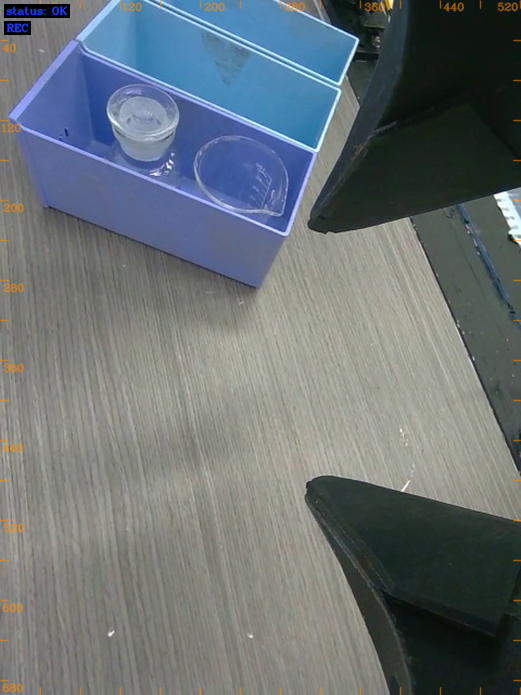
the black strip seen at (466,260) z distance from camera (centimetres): 37.9
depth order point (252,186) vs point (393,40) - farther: point (252,186)
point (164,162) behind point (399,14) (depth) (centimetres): 19.7
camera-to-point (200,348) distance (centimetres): 28.8
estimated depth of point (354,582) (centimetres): 9.7
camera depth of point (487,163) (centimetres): 9.6
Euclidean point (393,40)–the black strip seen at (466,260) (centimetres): 34.7
